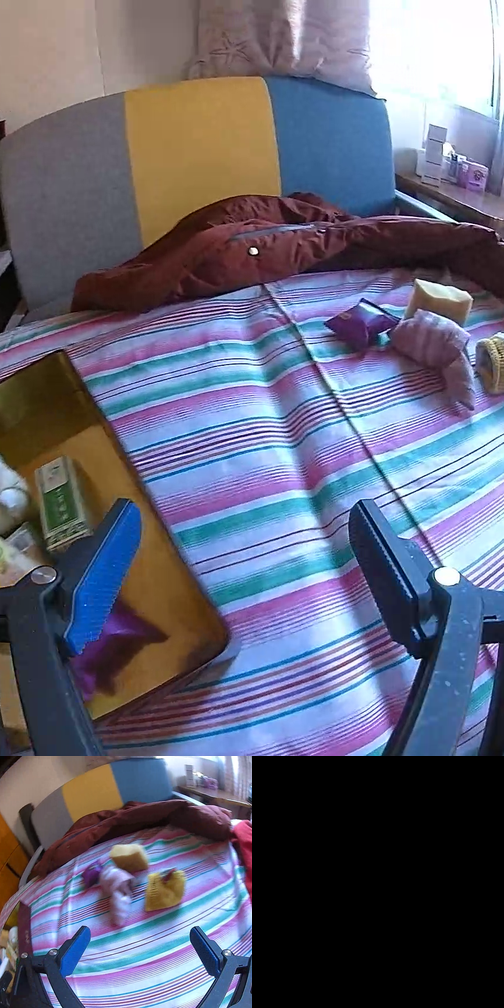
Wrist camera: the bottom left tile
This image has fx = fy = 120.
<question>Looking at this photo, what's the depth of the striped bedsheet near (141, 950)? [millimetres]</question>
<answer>approximately 168 millimetres</answer>
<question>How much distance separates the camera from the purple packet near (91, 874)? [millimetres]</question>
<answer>approximately 242 millimetres</answer>
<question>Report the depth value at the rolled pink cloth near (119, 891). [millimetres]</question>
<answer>approximately 191 millimetres</answer>
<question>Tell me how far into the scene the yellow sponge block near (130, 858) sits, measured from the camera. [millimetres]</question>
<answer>approximately 211 millimetres</answer>
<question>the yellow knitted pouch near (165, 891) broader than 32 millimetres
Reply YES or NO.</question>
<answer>YES</answer>
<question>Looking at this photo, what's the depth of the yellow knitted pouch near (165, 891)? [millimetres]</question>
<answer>approximately 178 millimetres</answer>
